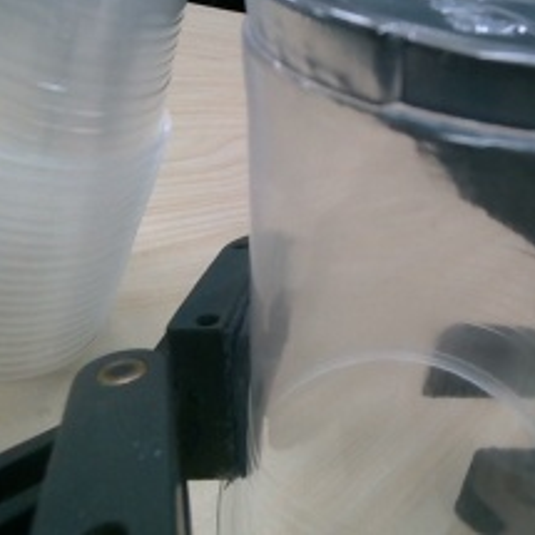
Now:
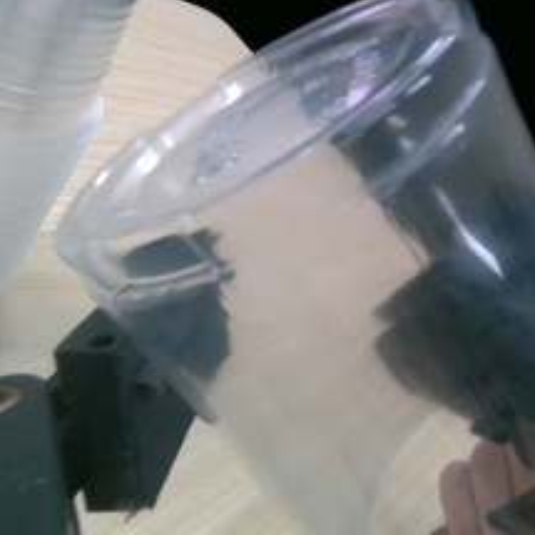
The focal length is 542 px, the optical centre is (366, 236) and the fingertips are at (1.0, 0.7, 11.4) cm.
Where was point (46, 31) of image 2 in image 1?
[107, 50]
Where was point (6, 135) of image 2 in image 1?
[87, 161]
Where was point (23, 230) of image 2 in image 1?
[118, 251]
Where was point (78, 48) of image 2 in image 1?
[139, 62]
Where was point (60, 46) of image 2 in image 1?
[123, 62]
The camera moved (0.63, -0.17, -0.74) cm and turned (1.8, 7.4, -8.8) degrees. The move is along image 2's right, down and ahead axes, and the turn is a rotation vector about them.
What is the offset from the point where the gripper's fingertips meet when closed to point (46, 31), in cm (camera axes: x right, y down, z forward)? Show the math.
Match in image 1: (107, 50)
Lens distortion: small
Corrected for the turn = (107, 50) rotated by (-1.8, -7.4, 8.8) degrees = (52, 11)
Shift in y = 11 - 31 = -20 px
Pixels from centre = 11 - 236 = -225 px
Depth = (focal length * move down - pixels from centre * move ahead) / shift = (542 * (-0.17) - (-225) * (-0.74)) / (-20) = (-92.14 - 166.5) / (-20) = -258.64 / (-20) = 12.9 cm
Right of the camera = (x - centre x) * depth / focal length = (46 - 366) * 12.9 / 542 = -7.6 cm
Down from the camera = (y - centre y) * depth / focal length = (31 - 236) * 12.9 / 542 = -4.9 cm
Offset = (right, down, depth) - fingertips = (-7.6, -4.9, 12.9) - (1.0, 0.7, 11.4) = (-8.6, -5.6, 1.5) cm
Would the fingertips close on that exact spot? no
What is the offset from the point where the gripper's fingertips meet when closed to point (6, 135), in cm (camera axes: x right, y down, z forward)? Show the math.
Match in image 1: (87, 161)
Lens distortion: small
Corrected for the turn = (87, 161) rotated by (-1.8, -7.4, 8.8) degrees = (9, 123)
Shift in y = 123 - 135 = -12 px
Pixels from centre = 123 - 236 = -113 px
Depth = (focal length * move down - pixels from centre * move ahead) / shift = (542 * (-0.17) - (-113) * (-0.74)) / (-12) = (-92.14 - 83.62) / (-12) = -175.76 / (-12) = 14.6 cm
Right of the camera = (x - centre x) * depth / focal length = (6 - 366) * 14.6 / 542 = -9.7 cm
Down from the camera = (y - centre y) * depth / focal length = (135 - 236) * 14.6 / 542 = -2.7 cm
Offset = (right, down, depth) - fingertips = (-9.7, -2.7, 14.6) - (1.0, 0.7, 11.4) = (-10.7, -3.4, 3.2) cm
Would the fingertips close on that exact spot? no
